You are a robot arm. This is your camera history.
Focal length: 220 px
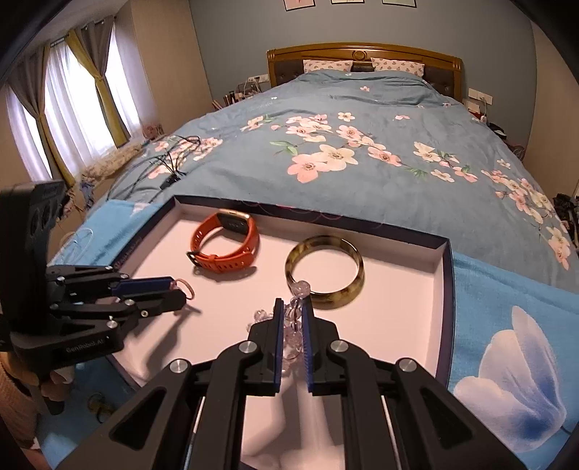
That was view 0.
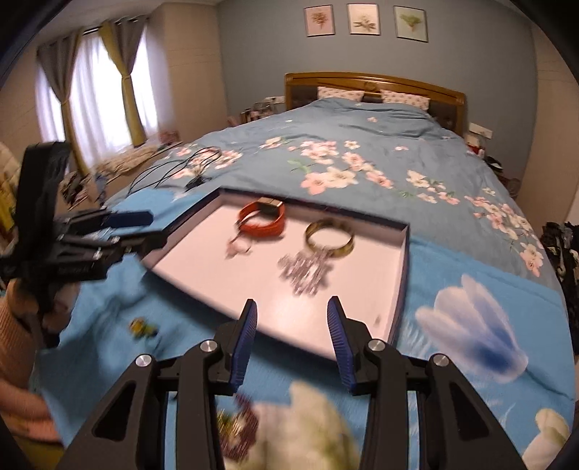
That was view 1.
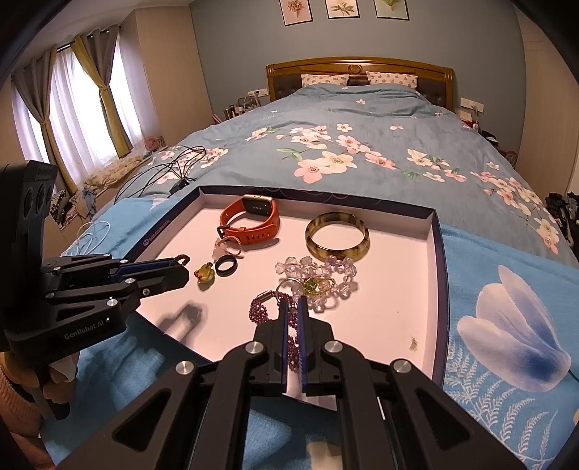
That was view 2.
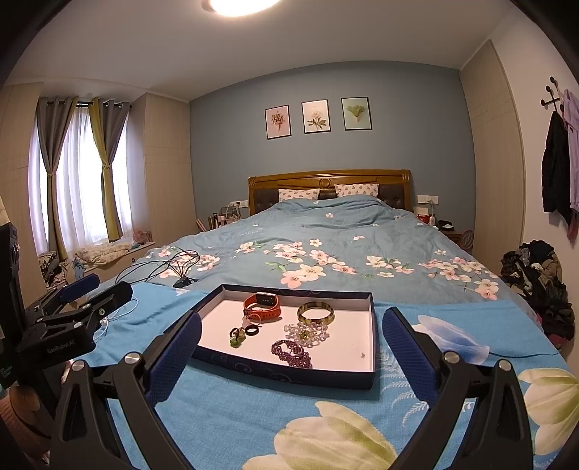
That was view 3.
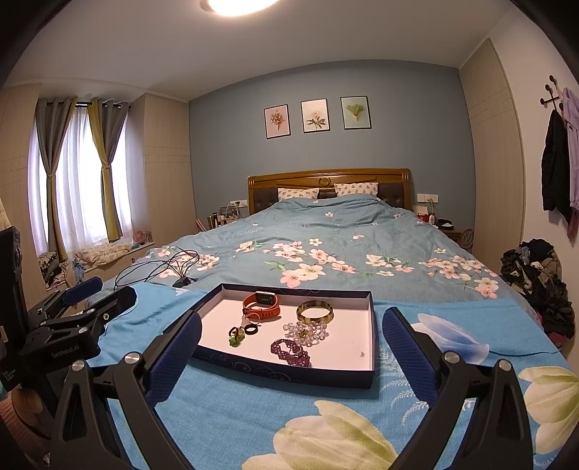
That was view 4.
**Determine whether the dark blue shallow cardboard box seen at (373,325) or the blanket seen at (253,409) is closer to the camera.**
The blanket.

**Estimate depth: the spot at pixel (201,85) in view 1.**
Roughly 195.0 centimetres.

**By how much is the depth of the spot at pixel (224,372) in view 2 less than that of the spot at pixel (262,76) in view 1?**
190.1 centimetres.

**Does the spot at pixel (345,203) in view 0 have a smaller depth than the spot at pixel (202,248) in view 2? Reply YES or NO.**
NO.

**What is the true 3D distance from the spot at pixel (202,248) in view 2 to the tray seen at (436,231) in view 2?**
Roughly 23.9 centimetres.

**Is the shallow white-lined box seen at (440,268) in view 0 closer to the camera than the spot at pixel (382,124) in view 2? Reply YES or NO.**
YES.

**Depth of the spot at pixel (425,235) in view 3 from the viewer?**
Roughly 109.4 centimetres.

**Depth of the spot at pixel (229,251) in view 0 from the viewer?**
Roughly 20.6 centimetres.

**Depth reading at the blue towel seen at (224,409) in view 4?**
Roughly 19.1 centimetres.

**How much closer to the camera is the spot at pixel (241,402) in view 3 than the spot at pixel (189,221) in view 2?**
7.6 centimetres.

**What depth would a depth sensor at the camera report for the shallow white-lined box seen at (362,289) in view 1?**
Roughly 21.7 centimetres.

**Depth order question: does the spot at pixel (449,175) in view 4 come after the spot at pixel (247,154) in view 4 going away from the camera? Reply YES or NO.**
NO.

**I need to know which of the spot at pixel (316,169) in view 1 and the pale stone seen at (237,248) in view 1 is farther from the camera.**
The spot at pixel (316,169) in view 1.

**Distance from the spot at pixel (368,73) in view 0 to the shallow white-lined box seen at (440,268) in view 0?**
Roughly 179.6 centimetres.

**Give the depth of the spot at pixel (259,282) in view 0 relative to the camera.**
Roughly 17.8 centimetres.

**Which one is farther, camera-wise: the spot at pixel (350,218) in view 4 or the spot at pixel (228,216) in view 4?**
The spot at pixel (228,216) in view 4.

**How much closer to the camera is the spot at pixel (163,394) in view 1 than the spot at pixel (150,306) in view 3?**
34.9 centimetres.

